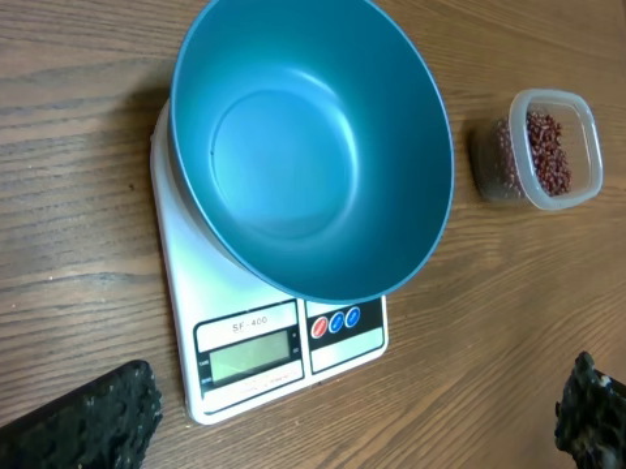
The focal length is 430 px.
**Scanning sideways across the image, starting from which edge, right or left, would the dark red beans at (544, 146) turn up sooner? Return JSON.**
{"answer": "right"}

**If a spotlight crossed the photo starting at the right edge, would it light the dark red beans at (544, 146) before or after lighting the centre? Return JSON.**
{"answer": "before"}

